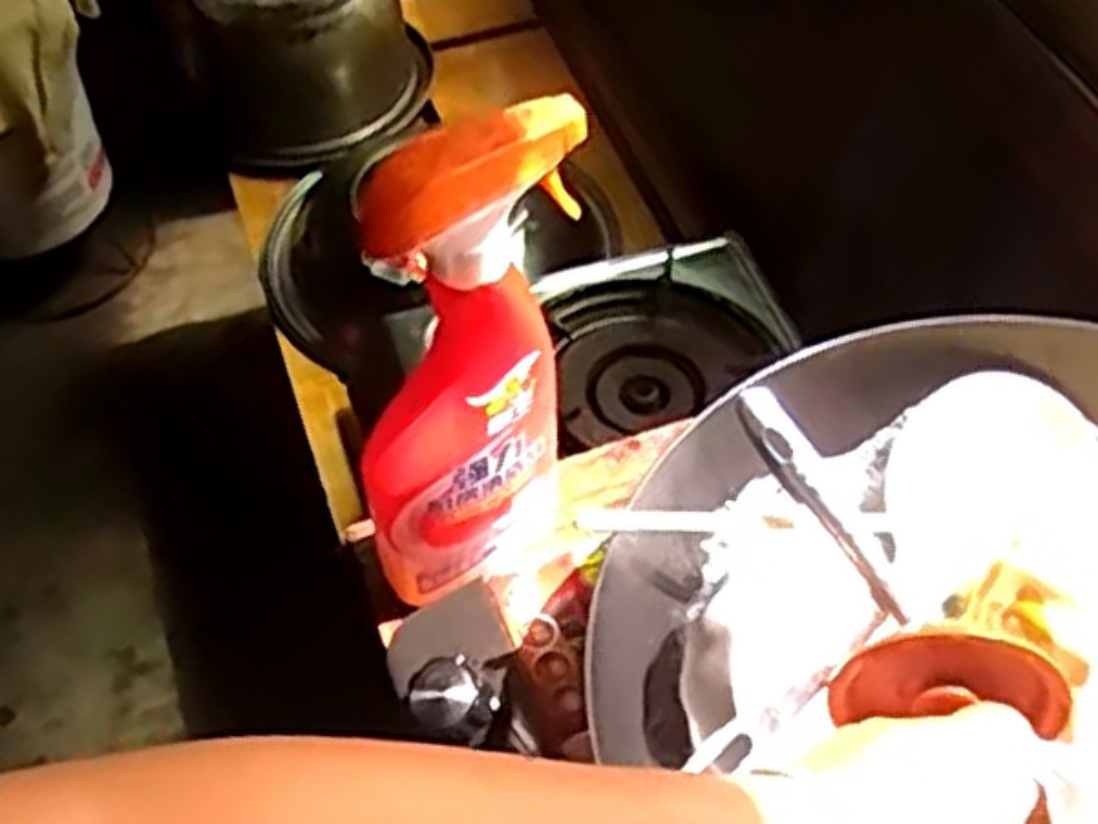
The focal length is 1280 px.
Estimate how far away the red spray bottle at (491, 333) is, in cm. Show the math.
Endpoints: (472, 114), (433, 601)
Actual size ≈ 21.2 cm
Size in pixels = √((472 − 433)² + (601 − 114)²) = 489 px
Distance from the camera = focal length × actual size ÷ size in pixels = 1280 × 21.2 ÷ 489 = 55.5 cm
